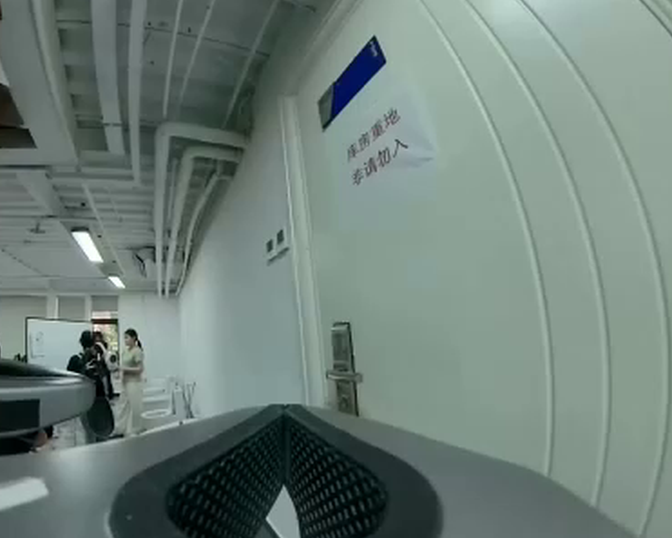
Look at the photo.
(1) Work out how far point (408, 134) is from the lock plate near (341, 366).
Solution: 0.560 meters
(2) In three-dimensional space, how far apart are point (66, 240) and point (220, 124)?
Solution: 2.393 meters
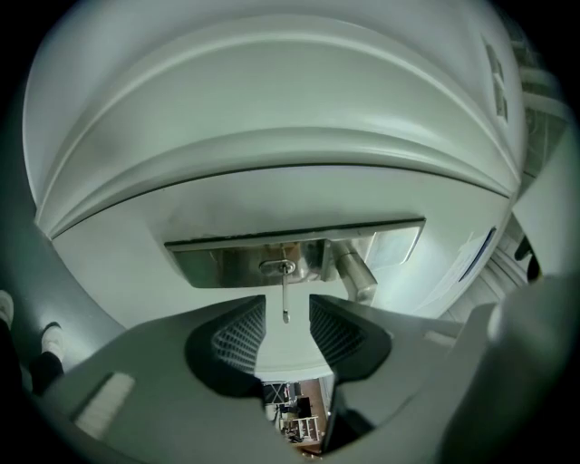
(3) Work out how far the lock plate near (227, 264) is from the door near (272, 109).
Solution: 0.138 meters
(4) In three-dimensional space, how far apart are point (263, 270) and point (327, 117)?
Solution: 0.146 meters
